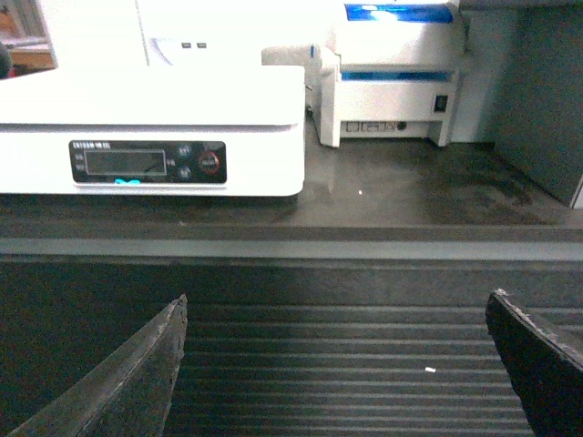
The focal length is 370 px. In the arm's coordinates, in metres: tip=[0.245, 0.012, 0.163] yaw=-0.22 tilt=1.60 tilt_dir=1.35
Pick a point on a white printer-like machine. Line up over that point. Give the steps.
White printer-like machine: pixel (393, 82)
Spot straight below the gripper: below the picture
Gap right in the picture ≈ 0.101 m
Gap up in the picture ≈ 0.395 m
Picture right, in the arm's axes = (cos(yaw), sin(yaw)) = (cos(-0.22), sin(-0.22)) = (0.976, -0.218)
Picture up, in the arm's axes = (-sin(yaw), cos(yaw)) = (0.218, 0.976)
Move = gap right × picture right + gap up × picture up = 0.101 × (0.976, -0.218) + 0.395 × (0.218, 0.976) = (0.185, 0.364) m
Goal = tip + move = (0.245, 0.012) + (0.185, 0.364) = (0.430, 0.376) m
Length of the move = √(0.185² + 0.364²) = 0.408 m
Lined up already (within 0.02 m)? 0.408 ≥ 0.02, so no
